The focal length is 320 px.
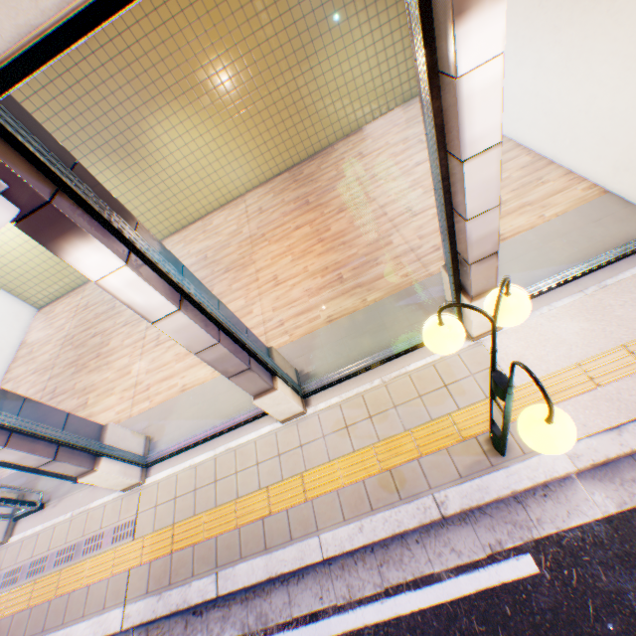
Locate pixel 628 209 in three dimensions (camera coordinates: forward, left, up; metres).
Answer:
(4.44, -4.33, 1.52)

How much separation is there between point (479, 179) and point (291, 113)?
755 centimetres

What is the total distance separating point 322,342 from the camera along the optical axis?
5234mm

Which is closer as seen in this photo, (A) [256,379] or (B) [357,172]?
(A) [256,379]

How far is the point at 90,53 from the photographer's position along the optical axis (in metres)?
6.78

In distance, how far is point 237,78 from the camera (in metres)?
7.63

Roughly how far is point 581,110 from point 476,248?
3483mm

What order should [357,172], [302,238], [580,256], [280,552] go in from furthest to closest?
[357,172], [302,238], [580,256], [280,552]

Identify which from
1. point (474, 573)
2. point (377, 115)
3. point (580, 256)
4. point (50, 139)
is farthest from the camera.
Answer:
point (377, 115)

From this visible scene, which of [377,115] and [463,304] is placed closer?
[463,304]

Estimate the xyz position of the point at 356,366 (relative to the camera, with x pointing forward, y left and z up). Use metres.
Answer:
(4.63, -0.56, -0.70)

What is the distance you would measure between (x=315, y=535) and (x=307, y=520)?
7.1 inches

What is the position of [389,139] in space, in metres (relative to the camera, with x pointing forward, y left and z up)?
(8.17, -1.83, 4.58)

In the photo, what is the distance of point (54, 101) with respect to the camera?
719cm

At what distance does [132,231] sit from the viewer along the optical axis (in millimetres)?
2512

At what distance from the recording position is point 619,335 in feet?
11.8

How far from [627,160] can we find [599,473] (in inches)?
158

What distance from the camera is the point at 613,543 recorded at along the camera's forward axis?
2.87m

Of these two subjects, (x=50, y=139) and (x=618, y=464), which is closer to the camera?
(x=50, y=139)

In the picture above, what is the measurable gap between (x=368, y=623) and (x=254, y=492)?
1.85 m

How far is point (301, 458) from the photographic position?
4.24 metres

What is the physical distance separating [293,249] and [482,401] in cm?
483

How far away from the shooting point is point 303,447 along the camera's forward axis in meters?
4.32
